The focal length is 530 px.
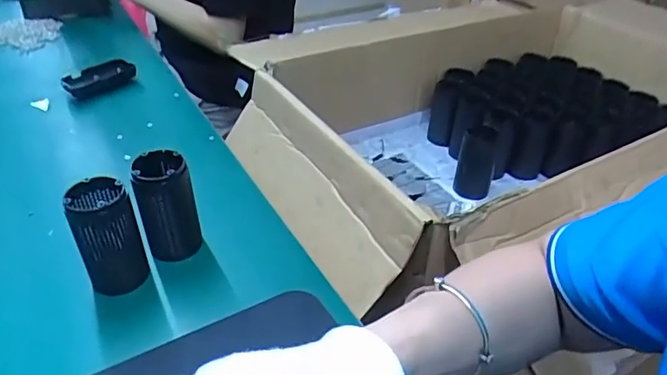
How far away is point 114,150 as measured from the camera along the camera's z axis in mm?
723

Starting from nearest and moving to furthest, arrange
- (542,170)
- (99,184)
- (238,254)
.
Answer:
(99,184) < (238,254) < (542,170)

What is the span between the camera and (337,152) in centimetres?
57.7

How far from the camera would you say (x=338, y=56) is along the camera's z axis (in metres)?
0.852

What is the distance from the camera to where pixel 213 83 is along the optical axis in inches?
45.99

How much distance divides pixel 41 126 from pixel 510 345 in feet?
2.394

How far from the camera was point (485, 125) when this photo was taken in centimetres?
80.4

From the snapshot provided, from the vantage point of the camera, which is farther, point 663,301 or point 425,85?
point 425,85

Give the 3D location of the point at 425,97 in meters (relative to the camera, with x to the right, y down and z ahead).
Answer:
(0.200, -0.196, 1.150)

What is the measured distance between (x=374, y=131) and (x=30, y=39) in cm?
69.1

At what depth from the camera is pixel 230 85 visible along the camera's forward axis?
1.171 metres

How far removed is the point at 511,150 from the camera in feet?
2.722

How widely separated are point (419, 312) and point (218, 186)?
39.8 centimetres

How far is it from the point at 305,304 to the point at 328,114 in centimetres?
64.1

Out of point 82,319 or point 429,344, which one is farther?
point 82,319

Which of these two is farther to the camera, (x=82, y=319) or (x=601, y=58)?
(x=601, y=58)

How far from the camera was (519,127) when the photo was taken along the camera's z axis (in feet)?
2.689

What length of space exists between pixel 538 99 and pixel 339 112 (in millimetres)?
389

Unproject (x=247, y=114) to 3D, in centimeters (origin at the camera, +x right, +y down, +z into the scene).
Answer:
(-11.9, -10.2, 74.1)

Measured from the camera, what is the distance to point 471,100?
863mm

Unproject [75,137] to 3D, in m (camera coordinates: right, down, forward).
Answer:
(-0.372, -0.071, 0.765)

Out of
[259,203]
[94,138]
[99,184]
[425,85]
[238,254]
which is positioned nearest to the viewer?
[99,184]

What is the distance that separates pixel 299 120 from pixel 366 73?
1.159 feet
